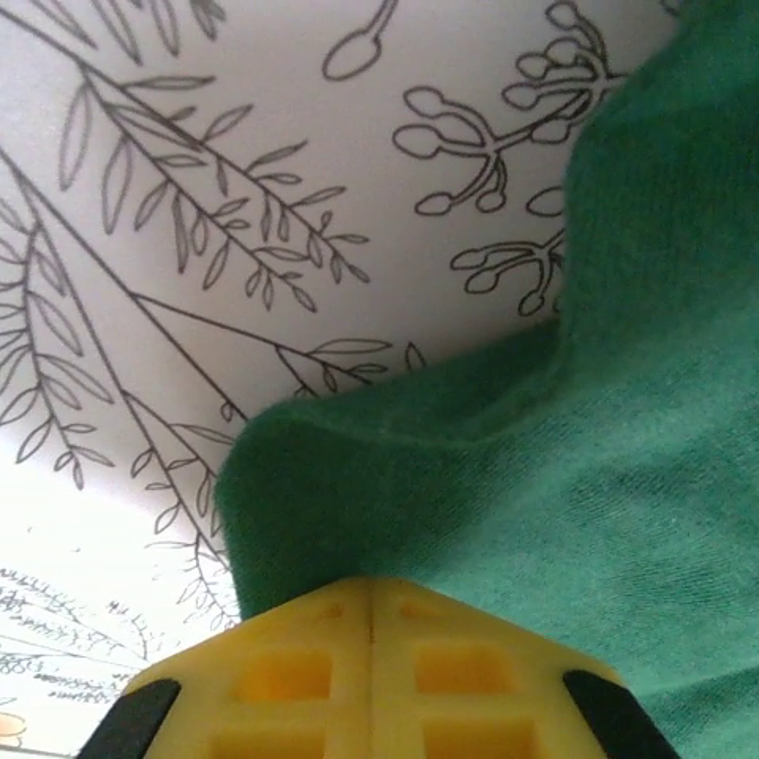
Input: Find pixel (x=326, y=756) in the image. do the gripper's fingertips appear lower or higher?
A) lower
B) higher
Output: B
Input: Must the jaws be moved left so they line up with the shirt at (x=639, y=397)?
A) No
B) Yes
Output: A
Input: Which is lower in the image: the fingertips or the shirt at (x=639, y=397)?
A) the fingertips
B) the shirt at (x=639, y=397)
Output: A
